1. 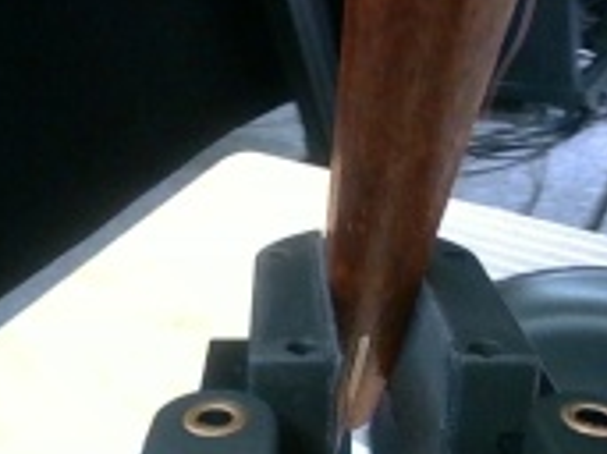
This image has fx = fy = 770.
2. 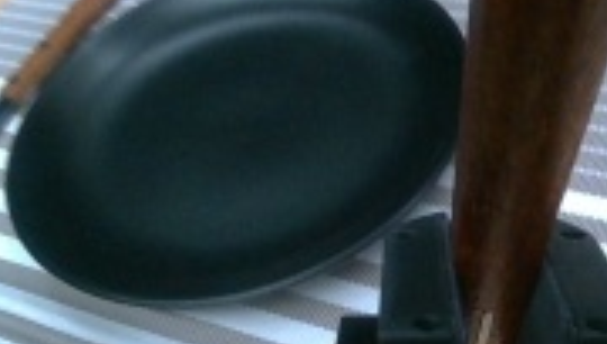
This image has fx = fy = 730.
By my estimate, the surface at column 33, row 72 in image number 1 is 1.17 m from the camera.
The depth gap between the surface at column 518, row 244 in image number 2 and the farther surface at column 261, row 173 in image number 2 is 0.25 m.
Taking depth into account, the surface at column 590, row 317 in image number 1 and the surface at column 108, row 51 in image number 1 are 1.02 m apart.
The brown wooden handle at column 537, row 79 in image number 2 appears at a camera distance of 0.06 m.
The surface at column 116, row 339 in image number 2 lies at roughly 0.31 m from the camera.
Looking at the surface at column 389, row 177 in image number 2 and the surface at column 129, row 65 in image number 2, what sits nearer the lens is the surface at column 389, row 177 in image number 2.
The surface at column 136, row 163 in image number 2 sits 0.36 m from the camera.
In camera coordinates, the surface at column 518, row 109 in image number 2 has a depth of 0.06 m.
